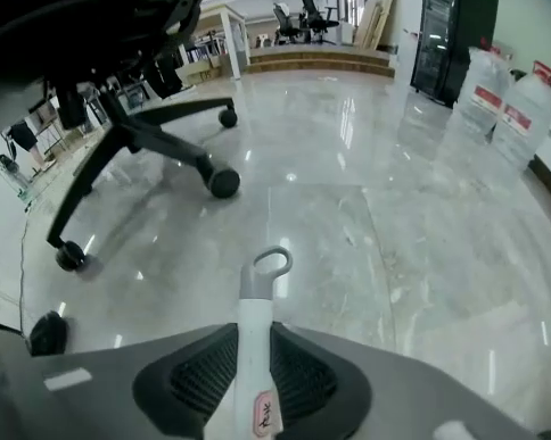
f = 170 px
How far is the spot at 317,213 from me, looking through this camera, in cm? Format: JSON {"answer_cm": 28.6}
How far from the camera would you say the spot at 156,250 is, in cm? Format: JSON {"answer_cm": 26.0}
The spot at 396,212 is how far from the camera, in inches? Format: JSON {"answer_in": 11.0}
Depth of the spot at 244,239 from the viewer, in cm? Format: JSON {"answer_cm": 26.3}
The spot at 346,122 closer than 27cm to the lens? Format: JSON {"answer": false}
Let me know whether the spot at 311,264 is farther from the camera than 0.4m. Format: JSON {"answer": false}
